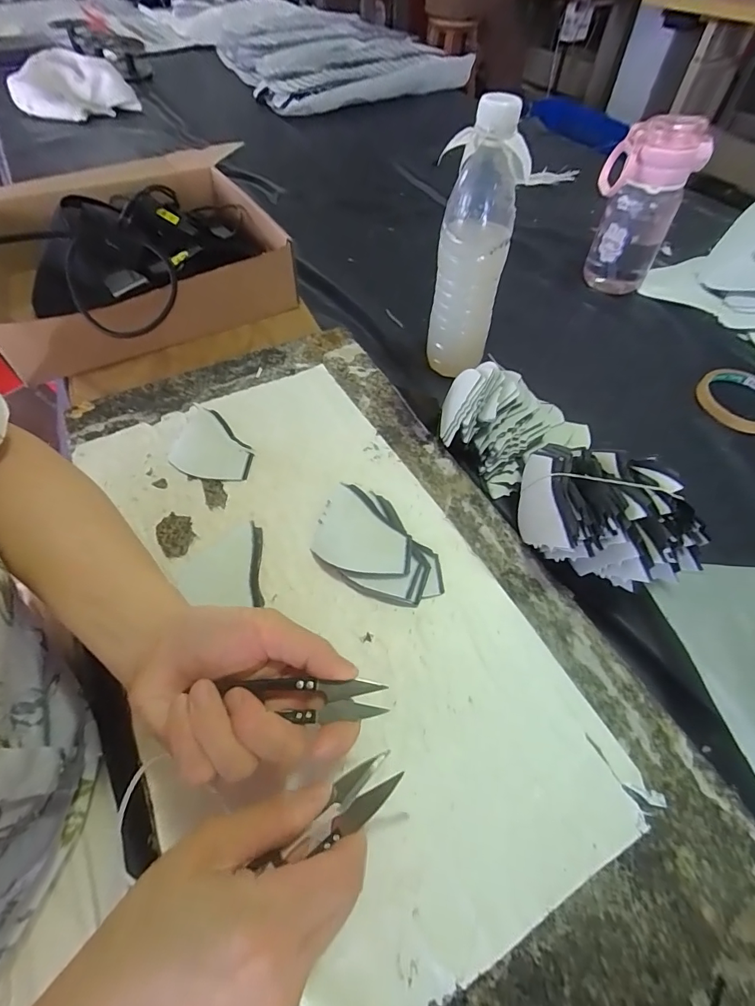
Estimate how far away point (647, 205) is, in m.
0.527
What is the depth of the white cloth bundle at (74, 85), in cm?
97.8
